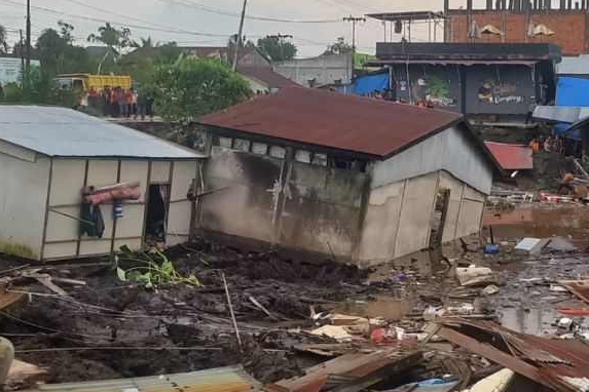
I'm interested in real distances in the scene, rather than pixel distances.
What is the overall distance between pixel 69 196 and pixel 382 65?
32.2 m

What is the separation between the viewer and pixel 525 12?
199 feet

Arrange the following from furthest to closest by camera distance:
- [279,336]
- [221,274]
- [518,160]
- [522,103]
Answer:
1. [522,103]
2. [518,160]
3. [221,274]
4. [279,336]

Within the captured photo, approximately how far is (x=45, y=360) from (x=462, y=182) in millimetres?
13581

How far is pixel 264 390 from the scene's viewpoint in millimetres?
8260

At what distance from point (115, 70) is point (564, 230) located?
3442 cm

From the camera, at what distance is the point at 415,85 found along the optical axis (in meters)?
45.0

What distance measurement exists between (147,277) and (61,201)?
81.8 inches

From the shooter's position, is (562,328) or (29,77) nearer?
(562,328)

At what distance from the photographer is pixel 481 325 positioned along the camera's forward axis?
10164 millimetres

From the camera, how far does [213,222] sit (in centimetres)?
1884

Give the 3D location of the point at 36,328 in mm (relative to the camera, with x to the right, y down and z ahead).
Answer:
(-3198, 1653, 10831)

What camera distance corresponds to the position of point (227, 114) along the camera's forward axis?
19.6m

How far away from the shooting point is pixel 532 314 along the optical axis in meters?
14.6

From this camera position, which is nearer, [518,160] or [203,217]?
[203,217]

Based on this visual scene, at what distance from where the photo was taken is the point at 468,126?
20.2 meters

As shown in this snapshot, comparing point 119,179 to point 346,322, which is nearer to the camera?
point 346,322

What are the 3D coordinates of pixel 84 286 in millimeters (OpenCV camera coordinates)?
(-3274, 1424, 13639)

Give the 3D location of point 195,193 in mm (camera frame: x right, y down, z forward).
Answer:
(-2105, -53, 18617)

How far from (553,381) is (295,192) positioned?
10.1 m

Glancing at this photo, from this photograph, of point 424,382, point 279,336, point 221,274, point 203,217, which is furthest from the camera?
point 203,217

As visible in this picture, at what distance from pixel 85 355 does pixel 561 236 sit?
16.7 m

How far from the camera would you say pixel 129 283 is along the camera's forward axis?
14480mm
